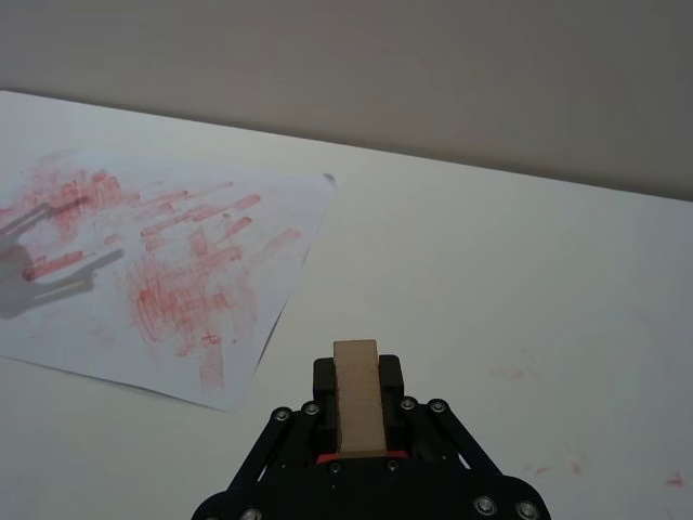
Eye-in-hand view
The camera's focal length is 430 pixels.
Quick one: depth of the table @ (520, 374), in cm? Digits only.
23.9

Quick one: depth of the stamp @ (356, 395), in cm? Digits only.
15.3

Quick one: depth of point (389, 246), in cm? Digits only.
30.2

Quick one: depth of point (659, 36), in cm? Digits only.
24.6

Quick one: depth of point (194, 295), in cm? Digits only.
29.1

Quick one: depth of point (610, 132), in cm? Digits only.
29.6

